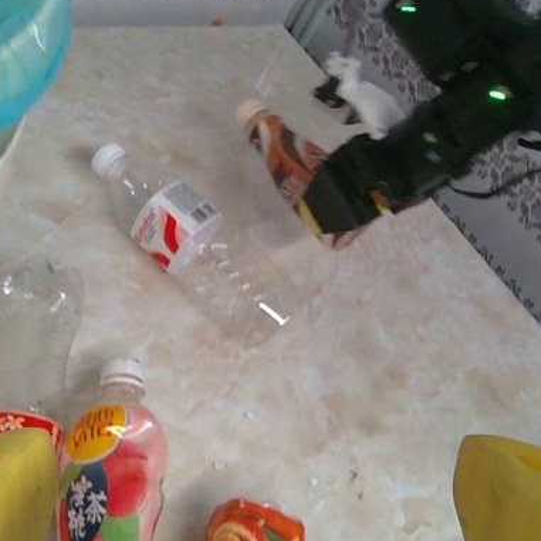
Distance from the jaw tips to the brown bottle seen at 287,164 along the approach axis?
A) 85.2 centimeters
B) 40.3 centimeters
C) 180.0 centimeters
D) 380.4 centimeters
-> B
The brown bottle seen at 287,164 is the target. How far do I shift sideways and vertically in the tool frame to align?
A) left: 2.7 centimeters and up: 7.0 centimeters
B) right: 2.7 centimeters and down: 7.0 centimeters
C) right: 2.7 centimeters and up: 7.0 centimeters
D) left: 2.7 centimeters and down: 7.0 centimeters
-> B
